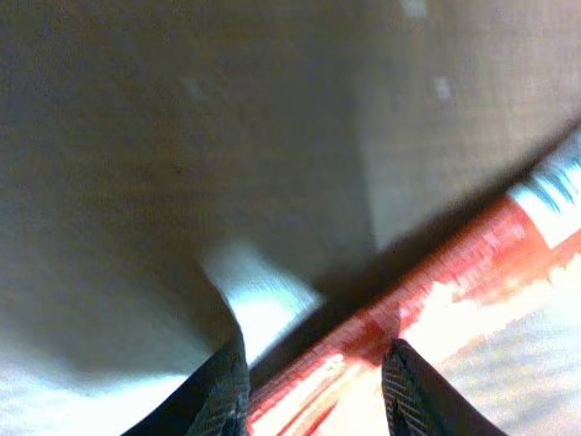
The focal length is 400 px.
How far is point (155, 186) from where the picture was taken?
0.245 feet

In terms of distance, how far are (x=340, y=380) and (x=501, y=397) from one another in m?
0.07

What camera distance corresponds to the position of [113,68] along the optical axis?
6.6 cm

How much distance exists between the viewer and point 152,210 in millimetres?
76

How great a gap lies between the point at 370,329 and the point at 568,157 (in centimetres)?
6.5

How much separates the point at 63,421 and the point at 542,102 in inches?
5.12

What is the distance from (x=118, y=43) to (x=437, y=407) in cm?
7.6

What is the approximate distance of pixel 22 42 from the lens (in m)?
0.06

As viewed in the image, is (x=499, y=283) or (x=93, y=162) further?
(x=499, y=283)

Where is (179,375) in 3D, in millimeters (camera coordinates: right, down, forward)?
(-25, 36, 93)

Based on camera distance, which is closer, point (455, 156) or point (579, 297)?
point (455, 156)

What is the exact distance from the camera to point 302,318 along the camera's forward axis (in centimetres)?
9.6

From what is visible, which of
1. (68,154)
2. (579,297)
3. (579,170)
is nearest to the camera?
(68,154)

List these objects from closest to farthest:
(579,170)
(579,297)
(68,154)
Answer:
(68,154), (579,170), (579,297)

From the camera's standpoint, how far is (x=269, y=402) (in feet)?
0.32

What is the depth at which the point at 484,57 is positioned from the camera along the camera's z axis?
0.265 feet

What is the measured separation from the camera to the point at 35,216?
7.1 cm

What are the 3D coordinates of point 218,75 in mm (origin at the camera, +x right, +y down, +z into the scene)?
(-12, -25, 70)

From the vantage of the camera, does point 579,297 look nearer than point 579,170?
No

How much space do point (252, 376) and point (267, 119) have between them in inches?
2.44

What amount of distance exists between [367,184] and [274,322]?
0.126 ft

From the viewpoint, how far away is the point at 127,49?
65 millimetres

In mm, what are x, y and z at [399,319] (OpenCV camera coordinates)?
(27, 25, 98)
